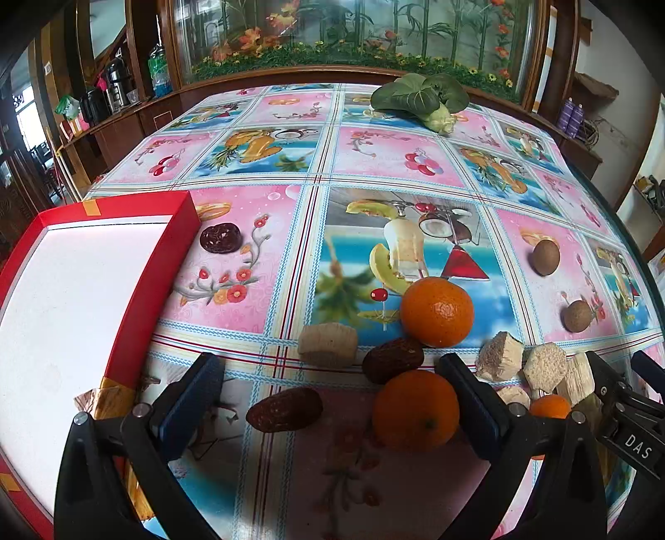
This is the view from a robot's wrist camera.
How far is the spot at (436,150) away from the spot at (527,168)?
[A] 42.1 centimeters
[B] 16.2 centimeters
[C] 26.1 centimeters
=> [B] 16.2 centimeters
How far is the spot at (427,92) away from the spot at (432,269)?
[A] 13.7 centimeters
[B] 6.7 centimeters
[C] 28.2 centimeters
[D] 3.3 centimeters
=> [C] 28.2 centimeters
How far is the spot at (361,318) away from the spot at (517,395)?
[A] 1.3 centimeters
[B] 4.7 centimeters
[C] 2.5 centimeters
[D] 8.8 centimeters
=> [D] 8.8 centimeters
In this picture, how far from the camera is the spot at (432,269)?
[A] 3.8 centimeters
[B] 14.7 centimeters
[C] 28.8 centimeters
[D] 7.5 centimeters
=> [B] 14.7 centimeters
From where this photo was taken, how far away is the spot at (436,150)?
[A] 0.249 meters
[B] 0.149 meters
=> [A] 0.249 meters
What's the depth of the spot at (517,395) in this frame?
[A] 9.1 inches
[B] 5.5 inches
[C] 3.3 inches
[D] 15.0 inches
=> [C] 3.3 inches
